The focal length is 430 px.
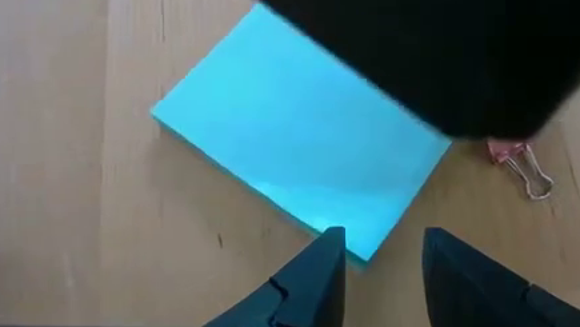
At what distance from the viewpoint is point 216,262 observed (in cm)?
12.8

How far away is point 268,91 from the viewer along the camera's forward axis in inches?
5.38

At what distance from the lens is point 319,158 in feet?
0.42

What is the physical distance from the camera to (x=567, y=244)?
4.73 inches

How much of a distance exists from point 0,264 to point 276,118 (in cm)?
9.1

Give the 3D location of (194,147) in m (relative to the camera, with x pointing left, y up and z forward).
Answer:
(0.029, 0.005, 0.139)

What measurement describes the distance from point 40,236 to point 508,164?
144mm

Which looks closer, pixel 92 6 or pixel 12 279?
pixel 12 279

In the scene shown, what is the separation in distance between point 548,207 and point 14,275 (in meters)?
0.16

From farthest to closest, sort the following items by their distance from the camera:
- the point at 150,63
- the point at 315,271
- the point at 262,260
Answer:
1. the point at 150,63
2. the point at 262,260
3. the point at 315,271

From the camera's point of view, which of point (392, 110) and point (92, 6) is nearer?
point (392, 110)

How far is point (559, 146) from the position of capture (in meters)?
0.13

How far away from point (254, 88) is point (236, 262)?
5.3 cm

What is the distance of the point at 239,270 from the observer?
0.416 ft

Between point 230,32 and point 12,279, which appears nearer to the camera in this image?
point 12,279

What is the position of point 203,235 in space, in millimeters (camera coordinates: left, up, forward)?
(25, -21, 131)

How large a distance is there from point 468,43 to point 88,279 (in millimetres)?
129

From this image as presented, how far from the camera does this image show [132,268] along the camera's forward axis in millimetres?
130

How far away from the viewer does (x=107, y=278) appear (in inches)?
5.11

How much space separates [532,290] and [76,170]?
131 mm

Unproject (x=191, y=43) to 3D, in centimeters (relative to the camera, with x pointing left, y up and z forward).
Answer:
(3.3, 4.1, 15.3)

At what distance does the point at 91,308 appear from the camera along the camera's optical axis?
127 millimetres

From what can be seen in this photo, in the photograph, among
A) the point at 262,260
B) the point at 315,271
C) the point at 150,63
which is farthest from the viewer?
the point at 150,63
